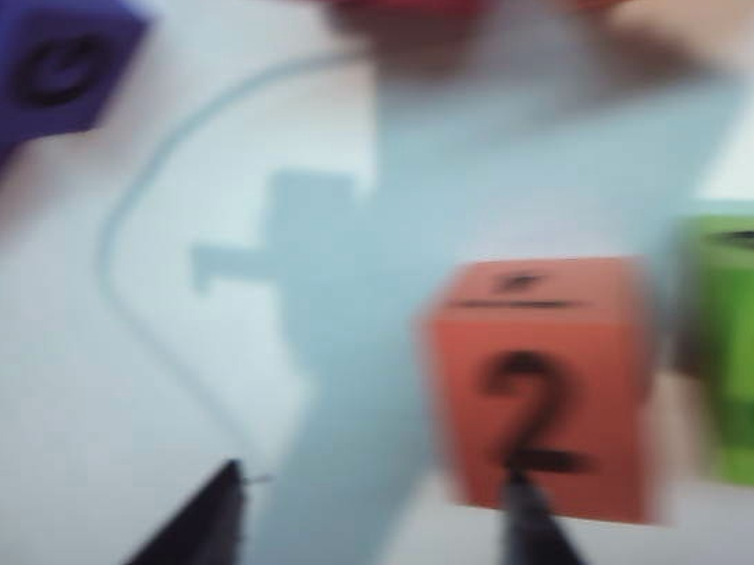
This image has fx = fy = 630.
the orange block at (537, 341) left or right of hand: Right
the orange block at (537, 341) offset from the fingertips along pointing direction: 4.9 cm
